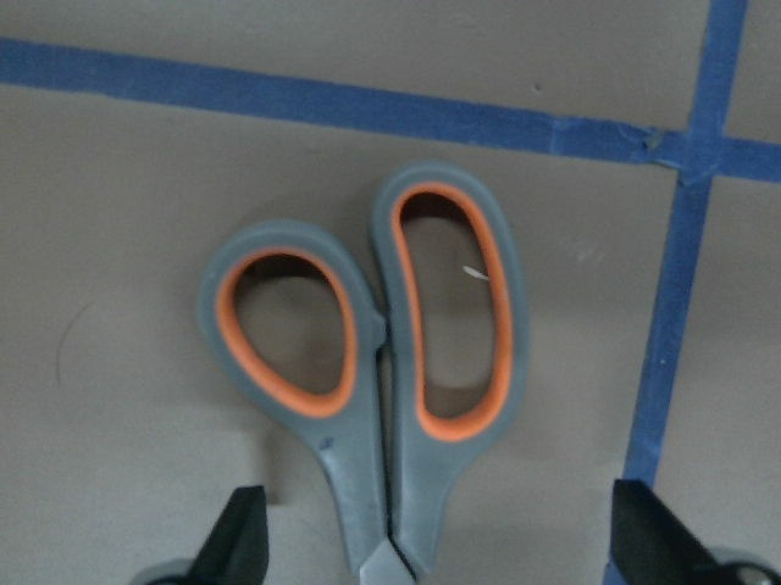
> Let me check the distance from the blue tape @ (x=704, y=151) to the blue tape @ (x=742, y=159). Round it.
1 cm.
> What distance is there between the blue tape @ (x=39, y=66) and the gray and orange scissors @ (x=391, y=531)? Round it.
14 cm.
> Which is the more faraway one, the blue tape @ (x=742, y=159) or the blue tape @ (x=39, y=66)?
The blue tape @ (x=742, y=159).
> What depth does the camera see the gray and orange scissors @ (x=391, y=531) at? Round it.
15 cm.
